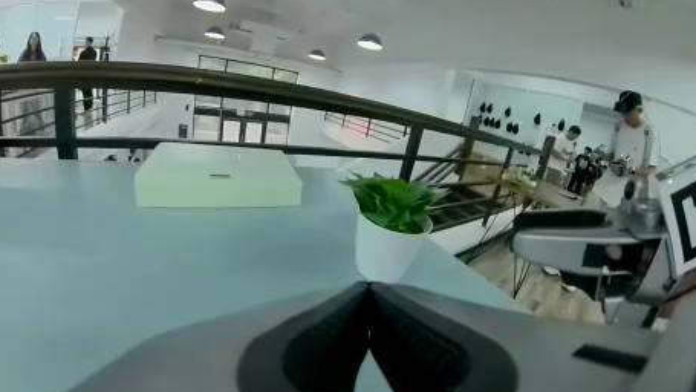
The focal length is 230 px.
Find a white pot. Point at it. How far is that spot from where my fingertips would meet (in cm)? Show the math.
Where the fingertips would meet: pixel (379, 273), depth ≈ 11.0 cm
White pot: pixel (384, 254), depth ≈ 28.8 cm
Forward = object depth - fingertip depth = 28.8 - 11.0 = 17.8 cm
Right of the fingertips ≈ 1.9 cm
Down from the fingertips ≈ 6.0 cm
Distance = √(forward² + right² + down²) = √(17.8² + 1.9² + 6.0²) = 18.9 cm
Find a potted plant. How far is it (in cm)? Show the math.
Position in the image: (395, 225)
Opposite edges: (357, 229), (430, 229)
Apparent size = 430 - 357 = 73 px
Real size ≈ 10.0 cm
Distance from the camera = focal length × real size / apparent size = 230 × 10.0 / 73 = 31.5 cm
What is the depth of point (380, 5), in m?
4.435
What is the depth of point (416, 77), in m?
5.196
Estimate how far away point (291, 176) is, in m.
0.474
